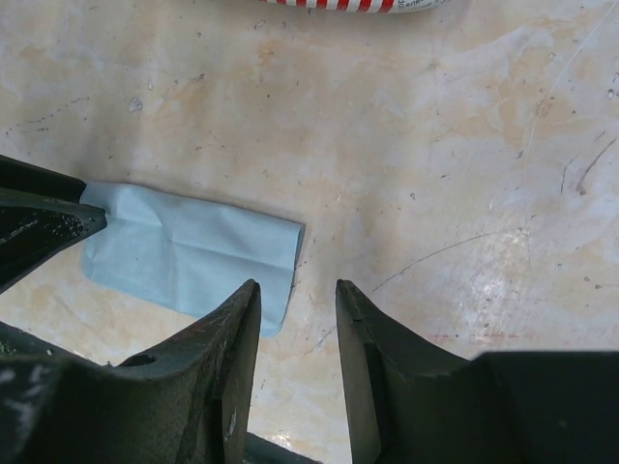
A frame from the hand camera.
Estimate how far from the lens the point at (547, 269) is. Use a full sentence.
The point at (547, 269) sits 17 centimetres from the camera.

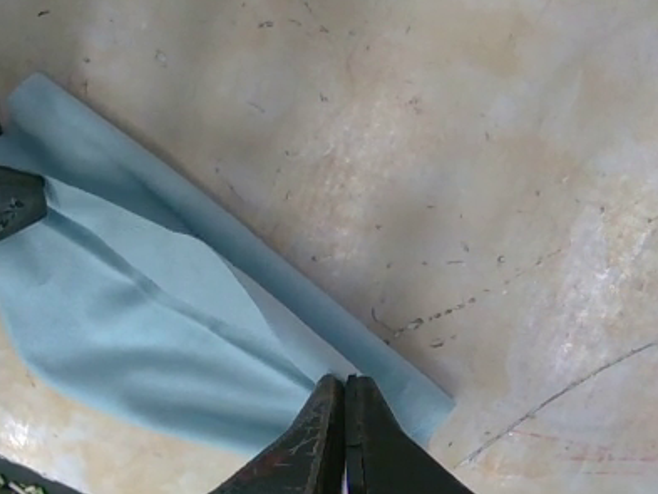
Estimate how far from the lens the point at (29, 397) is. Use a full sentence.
The point at (29, 397) sits 20 centimetres from the camera.

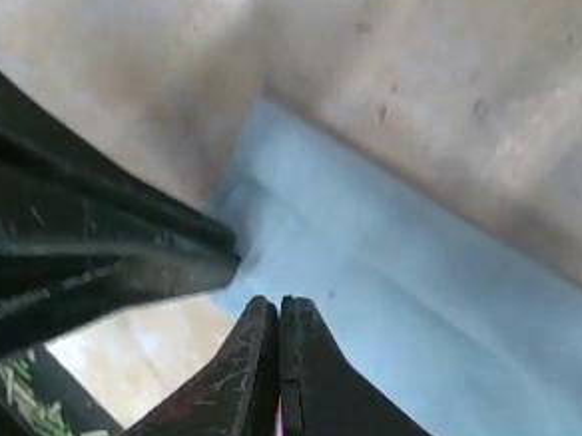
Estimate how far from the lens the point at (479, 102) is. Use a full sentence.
The point at (479, 102) sits 17 centimetres from the camera.

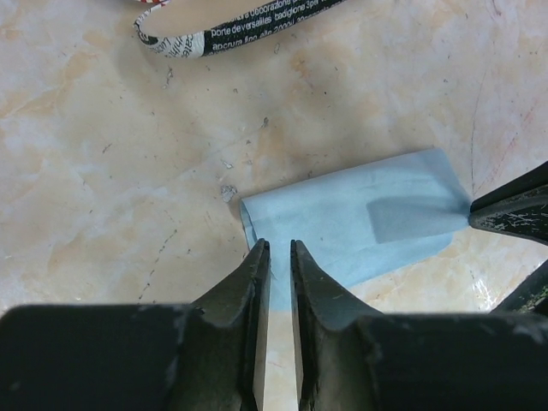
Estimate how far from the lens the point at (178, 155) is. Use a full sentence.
The point at (178, 155) sits 17 centimetres from the camera.

